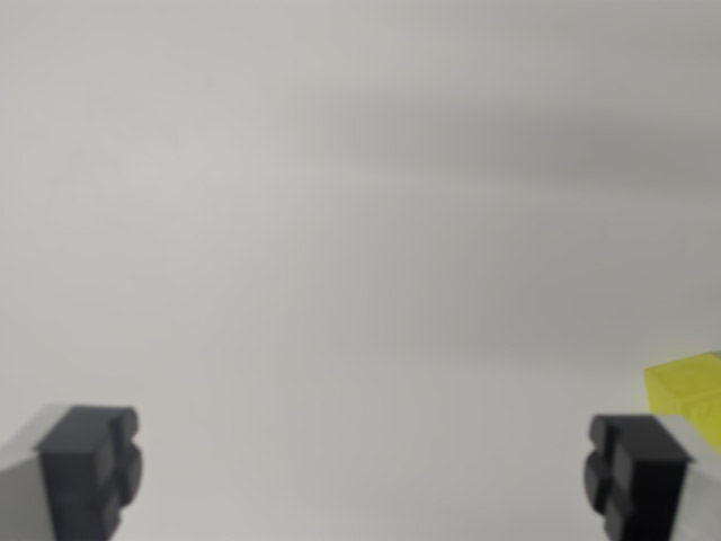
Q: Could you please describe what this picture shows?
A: The picture shows a plain, pale grey surface with two dark gripper fingers at the lower corners and a bright yellow object partly visible at the right edge.
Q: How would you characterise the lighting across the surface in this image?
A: The lighting is soft and uneven, with faint, diffuse shadows towards the right.
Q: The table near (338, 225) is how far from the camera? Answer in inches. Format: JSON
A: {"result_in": 16.9}
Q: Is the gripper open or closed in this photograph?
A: The gripper is open.
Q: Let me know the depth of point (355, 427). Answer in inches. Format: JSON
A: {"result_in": 18.6}
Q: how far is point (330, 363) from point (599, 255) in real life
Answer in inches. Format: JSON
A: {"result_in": 8.8}
